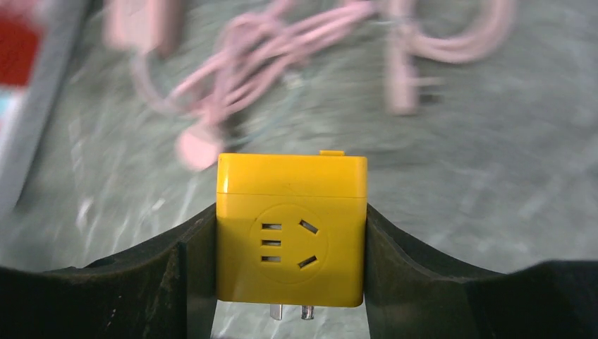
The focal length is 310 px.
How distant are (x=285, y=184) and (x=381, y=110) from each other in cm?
16.5

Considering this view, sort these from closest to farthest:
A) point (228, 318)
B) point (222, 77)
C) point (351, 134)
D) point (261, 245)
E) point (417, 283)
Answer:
1. point (417, 283)
2. point (261, 245)
3. point (222, 77)
4. point (351, 134)
5. point (228, 318)

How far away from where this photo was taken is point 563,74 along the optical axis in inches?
9.14

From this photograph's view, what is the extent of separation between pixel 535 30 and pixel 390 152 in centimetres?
14.2

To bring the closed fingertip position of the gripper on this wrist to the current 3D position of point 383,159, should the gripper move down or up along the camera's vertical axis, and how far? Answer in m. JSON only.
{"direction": "up", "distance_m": 0.026}

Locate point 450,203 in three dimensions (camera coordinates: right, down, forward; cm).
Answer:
(12.3, 2.9, 25.6)

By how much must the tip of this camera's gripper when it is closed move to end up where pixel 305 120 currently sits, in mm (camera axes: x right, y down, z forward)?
(7, -59, 114)

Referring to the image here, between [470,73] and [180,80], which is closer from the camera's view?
[470,73]

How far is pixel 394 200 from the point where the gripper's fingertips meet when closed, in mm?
140

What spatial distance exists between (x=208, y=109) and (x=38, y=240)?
241mm

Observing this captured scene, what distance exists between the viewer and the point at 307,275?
0.115 meters

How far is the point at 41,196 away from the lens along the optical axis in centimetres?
30.9

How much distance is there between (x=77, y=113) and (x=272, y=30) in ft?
0.708

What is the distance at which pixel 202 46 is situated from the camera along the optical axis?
0.267 m

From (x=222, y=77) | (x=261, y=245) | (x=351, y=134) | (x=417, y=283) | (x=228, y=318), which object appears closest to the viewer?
(x=417, y=283)

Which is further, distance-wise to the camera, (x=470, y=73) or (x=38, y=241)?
(x=38, y=241)

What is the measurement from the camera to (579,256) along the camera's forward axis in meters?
0.248

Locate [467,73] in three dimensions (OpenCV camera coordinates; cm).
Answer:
(13.0, -7.5, 24.1)

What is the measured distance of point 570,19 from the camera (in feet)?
0.745

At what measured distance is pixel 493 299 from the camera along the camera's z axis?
45 mm

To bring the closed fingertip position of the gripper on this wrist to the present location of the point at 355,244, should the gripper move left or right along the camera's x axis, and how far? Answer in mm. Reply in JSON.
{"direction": "right", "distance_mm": 25}

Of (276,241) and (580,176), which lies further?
(580,176)

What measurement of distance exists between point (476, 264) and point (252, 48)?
25.4 centimetres

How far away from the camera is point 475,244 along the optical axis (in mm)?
258

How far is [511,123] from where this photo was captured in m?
0.242

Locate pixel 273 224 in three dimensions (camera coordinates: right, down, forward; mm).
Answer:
(-12, 21, 116)

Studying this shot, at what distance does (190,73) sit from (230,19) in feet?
0.190
